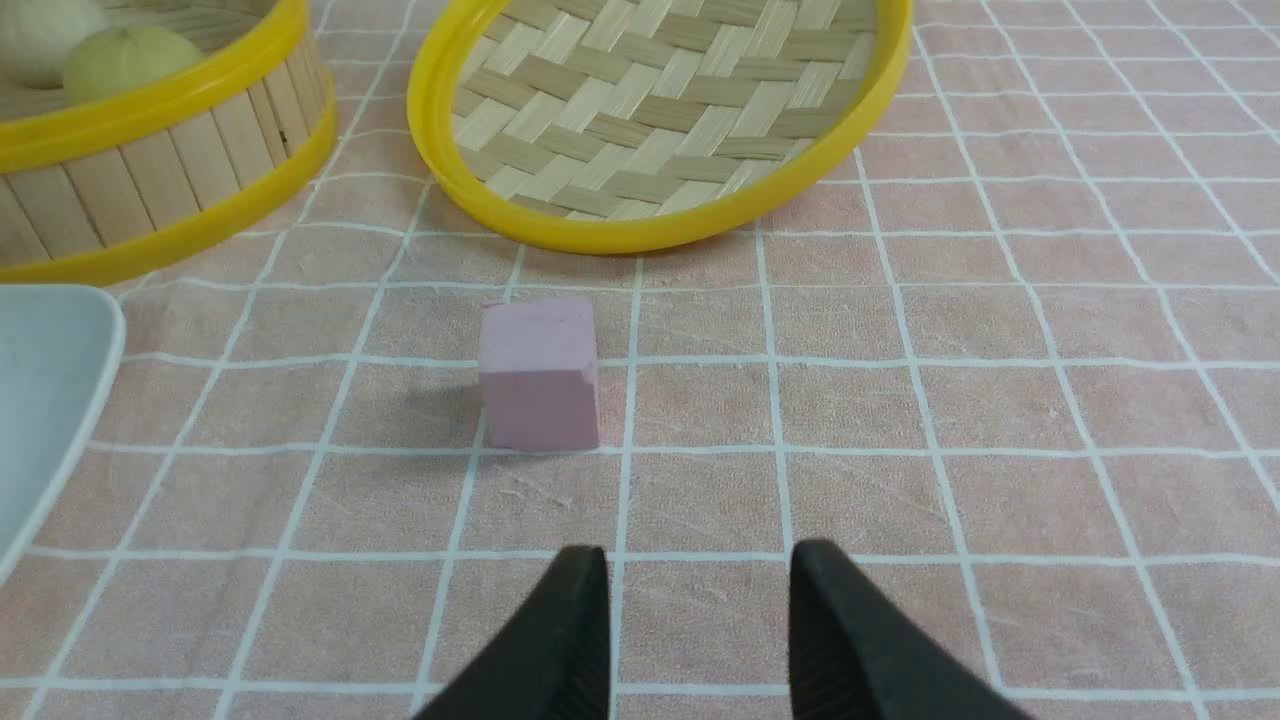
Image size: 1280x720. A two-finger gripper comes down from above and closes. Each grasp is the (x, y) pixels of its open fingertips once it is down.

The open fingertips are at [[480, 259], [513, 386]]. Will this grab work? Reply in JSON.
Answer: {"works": false, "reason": "finger_hits_object"}

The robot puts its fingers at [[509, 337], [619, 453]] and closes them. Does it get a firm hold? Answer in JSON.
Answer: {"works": true}

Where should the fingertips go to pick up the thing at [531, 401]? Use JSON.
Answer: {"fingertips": [[461, 399], [634, 394]]}

